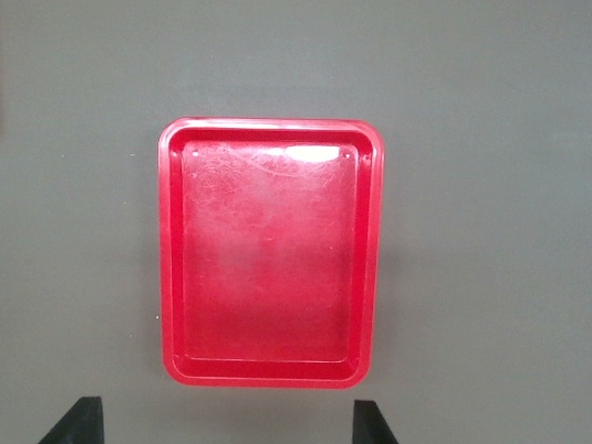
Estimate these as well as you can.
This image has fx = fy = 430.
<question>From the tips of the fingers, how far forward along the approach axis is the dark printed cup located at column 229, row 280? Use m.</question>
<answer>not in this picture</answer>
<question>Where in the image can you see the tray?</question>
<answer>column 271, row 263</answer>
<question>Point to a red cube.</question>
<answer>not in this picture</answer>
